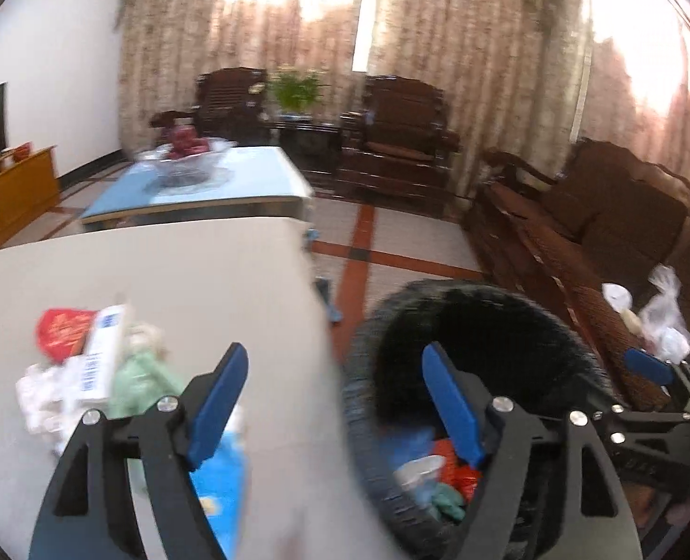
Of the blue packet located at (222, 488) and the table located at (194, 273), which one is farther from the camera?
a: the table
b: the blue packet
a: the table
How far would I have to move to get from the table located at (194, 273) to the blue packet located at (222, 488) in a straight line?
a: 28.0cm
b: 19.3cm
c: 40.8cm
a: 28.0cm
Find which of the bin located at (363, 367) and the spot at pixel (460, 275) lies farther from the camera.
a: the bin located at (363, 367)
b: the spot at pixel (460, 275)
b: the spot at pixel (460, 275)
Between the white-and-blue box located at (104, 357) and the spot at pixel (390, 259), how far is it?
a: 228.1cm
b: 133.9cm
b: 133.9cm
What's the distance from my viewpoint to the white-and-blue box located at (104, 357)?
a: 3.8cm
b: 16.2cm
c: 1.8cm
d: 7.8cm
b: 16.2cm
